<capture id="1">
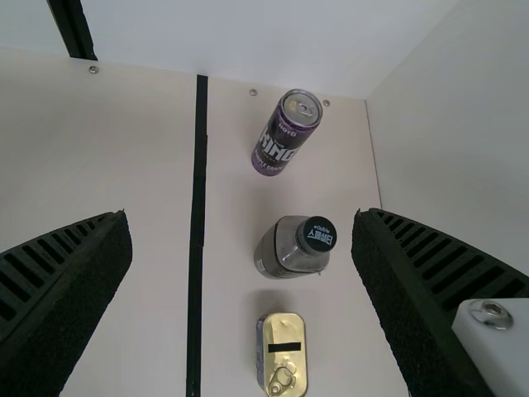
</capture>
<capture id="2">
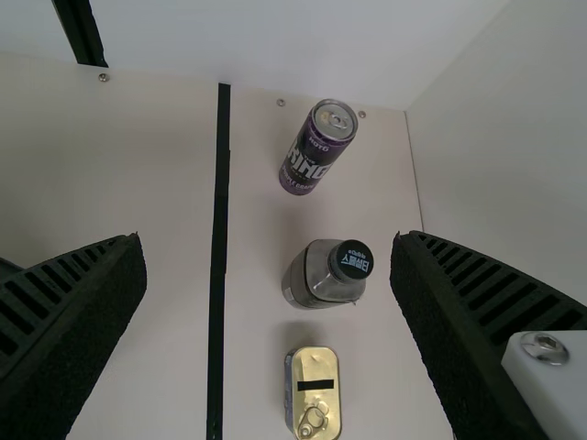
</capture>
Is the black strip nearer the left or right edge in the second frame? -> left
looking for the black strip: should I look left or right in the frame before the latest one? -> left
